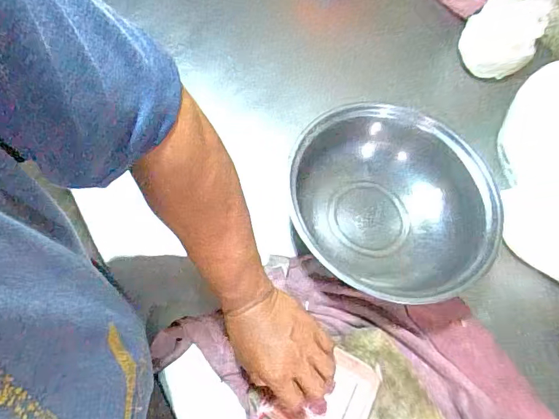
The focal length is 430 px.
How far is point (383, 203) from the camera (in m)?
0.54
